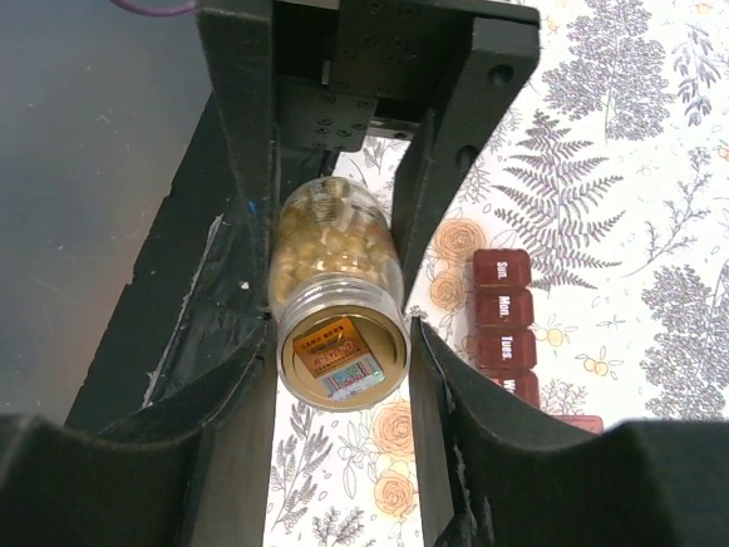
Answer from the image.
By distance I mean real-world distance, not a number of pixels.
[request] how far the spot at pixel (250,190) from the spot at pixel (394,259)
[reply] roughly 0.058 meters
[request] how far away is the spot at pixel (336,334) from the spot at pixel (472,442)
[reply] roughly 0.078 meters
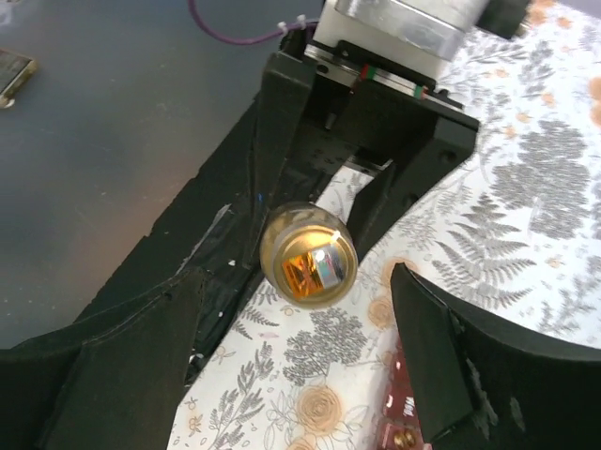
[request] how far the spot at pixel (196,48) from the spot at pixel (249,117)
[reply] roughly 0.134 meters
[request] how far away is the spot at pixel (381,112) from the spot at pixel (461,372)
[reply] roughly 0.127 meters
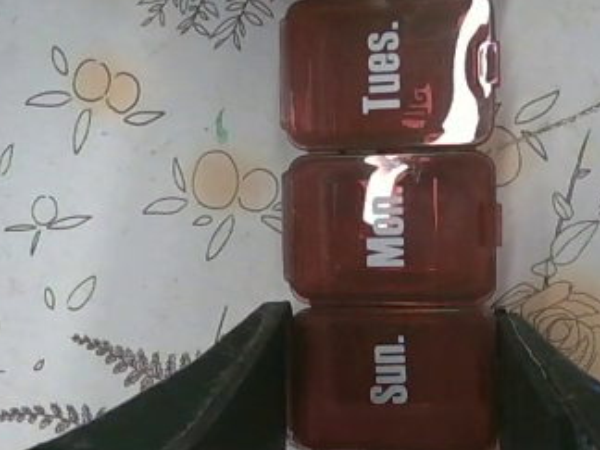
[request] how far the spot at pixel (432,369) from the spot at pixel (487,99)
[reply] roughly 0.049 meters
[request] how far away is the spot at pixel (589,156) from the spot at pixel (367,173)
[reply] roughly 0.049 meters
